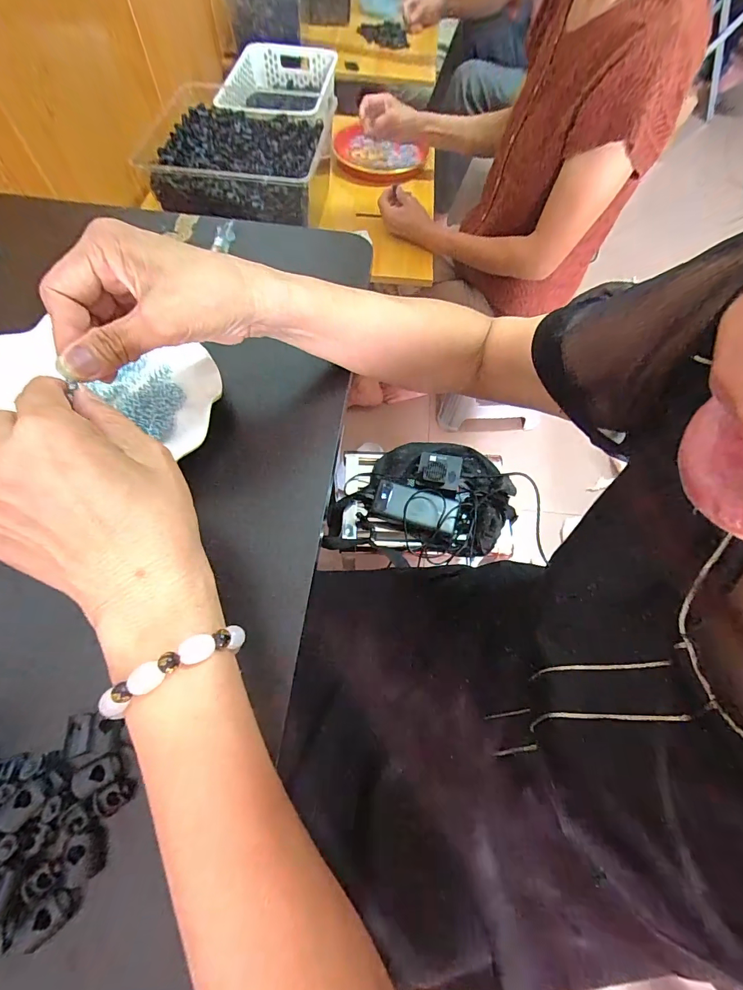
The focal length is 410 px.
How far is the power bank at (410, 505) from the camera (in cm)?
74.0
